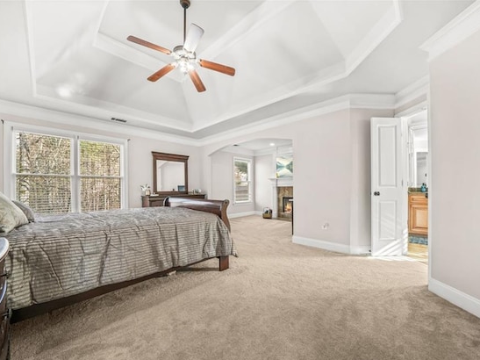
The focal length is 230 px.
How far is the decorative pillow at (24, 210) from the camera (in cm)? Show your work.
Endpoints: (16, 200), (33, 222)
True size ≈ 25.2 cm
Size in pixels = √((33 - 16)² + (222 - 200)²) = 28 px
Depth = focal length × true size / size in pixels = 230 × 25.2 / 28 = 207.0 cm
